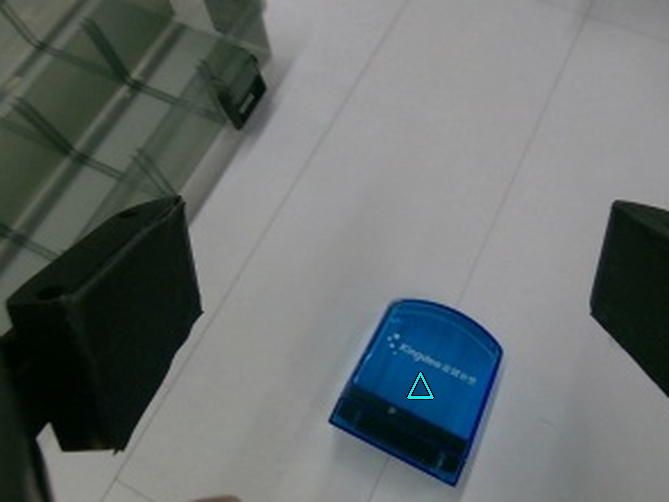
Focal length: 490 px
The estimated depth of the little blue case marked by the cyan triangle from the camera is 7.2 inches.
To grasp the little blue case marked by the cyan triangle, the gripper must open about 1.9 inches.
